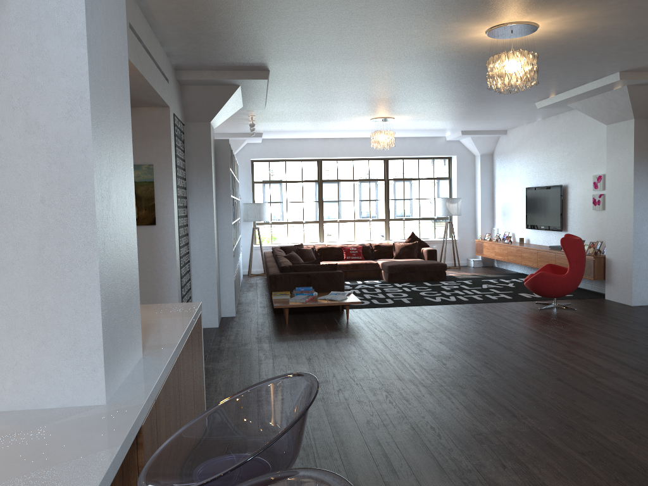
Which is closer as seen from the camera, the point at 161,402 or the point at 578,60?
the point at 161,402

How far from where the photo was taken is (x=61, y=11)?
1735 millimetres

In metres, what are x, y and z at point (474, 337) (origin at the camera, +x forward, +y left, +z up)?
(6.15, -1.65, -1.04)

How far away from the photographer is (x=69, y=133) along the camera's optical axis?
1.76m

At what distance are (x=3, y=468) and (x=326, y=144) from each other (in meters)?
11.5

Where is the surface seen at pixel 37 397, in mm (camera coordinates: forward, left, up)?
(1798, 917, -494)

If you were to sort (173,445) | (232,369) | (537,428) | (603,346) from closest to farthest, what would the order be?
(173,445), (537,428), (232,369), (603,346)

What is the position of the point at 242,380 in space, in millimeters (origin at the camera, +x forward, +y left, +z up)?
(4855, 704, -1185)

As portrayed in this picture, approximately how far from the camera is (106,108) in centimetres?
196

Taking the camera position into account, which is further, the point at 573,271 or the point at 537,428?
the point at 573,271

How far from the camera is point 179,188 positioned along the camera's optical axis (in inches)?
237

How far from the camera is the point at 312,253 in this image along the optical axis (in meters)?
11.4

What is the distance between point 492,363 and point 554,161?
621 centimetres

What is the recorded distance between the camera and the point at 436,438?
3.55 meters

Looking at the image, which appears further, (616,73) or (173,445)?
(616,73)

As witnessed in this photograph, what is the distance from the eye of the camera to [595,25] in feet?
16.0

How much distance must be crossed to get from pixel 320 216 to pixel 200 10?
879 cm

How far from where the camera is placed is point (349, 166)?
1303 centimetres

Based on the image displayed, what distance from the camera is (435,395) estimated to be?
14.2 ft

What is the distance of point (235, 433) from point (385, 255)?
33.6ft

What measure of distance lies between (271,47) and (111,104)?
354 cm

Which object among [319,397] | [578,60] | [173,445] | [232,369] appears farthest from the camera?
[578,60]

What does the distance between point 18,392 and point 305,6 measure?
344 cm
